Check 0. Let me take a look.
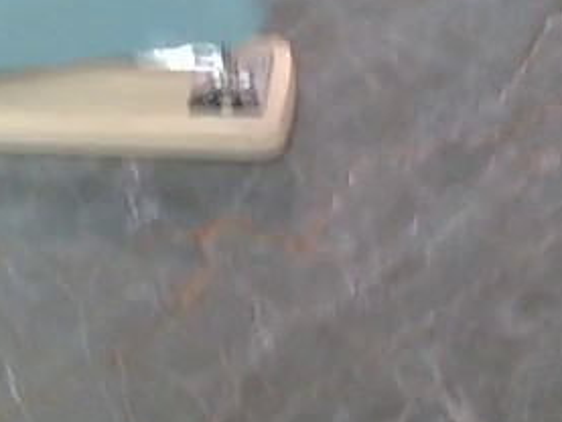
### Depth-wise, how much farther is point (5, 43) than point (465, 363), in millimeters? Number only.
29

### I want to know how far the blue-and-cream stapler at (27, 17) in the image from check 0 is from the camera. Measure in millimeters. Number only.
208

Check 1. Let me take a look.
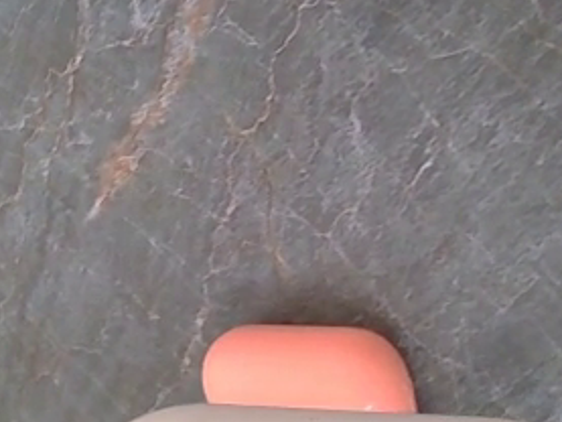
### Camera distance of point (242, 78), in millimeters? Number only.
199

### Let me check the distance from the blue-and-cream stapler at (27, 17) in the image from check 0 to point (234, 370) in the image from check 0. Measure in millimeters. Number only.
104

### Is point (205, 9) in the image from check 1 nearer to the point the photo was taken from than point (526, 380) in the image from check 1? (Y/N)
N

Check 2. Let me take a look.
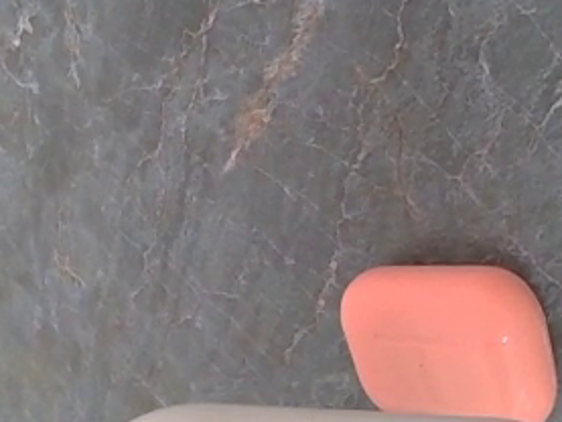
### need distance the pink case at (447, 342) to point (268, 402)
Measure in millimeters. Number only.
115

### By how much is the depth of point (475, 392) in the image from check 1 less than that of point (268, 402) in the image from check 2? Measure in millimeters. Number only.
111

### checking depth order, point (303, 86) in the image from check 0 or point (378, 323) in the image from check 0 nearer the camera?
point (378, 323) in the image from check 0

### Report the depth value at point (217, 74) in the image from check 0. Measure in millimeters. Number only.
231

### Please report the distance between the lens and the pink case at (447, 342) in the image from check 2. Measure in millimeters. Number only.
194

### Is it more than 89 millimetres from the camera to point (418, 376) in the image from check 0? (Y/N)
Y

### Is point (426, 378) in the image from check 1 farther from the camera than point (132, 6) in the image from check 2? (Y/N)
N

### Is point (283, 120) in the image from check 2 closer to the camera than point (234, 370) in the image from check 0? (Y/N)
N

